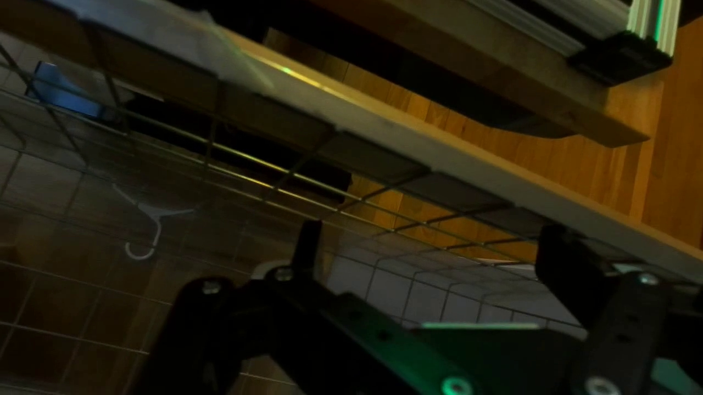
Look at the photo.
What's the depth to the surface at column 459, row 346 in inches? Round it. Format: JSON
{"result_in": 4}
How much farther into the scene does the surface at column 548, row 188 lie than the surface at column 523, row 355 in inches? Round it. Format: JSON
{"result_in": 3}
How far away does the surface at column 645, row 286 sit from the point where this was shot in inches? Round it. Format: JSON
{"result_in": 4}
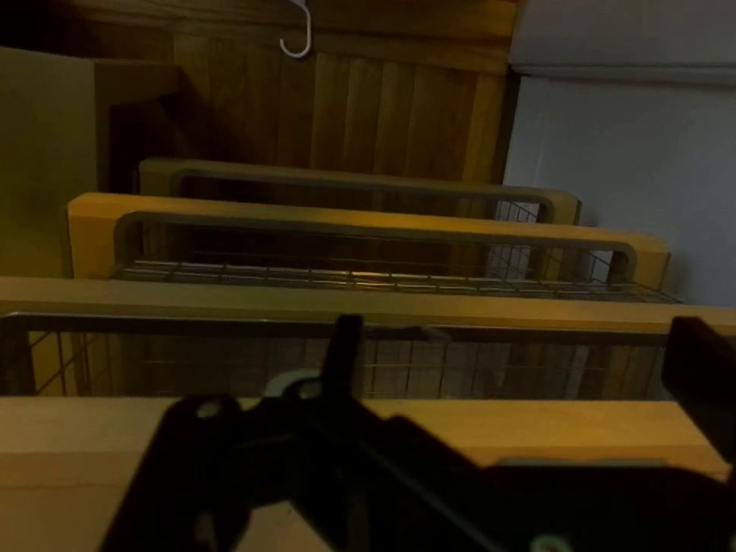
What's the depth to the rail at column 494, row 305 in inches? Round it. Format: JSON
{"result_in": 14}
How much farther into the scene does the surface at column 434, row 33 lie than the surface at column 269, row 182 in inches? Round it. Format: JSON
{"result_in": 14}
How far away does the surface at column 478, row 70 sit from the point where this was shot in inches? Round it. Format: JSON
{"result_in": 48}
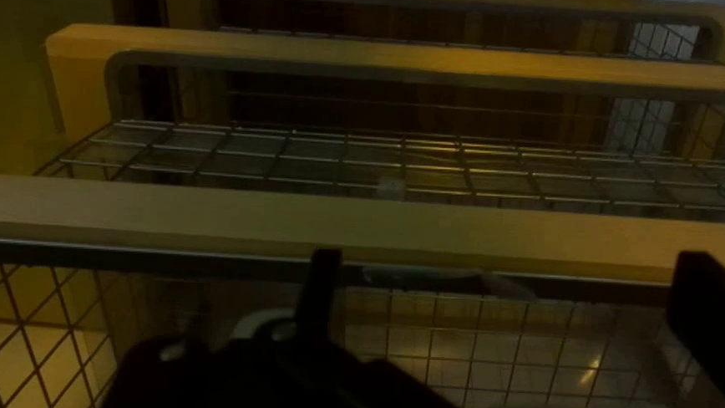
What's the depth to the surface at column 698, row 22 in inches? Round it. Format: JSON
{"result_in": 24}
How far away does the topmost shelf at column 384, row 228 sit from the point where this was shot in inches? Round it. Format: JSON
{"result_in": 9}
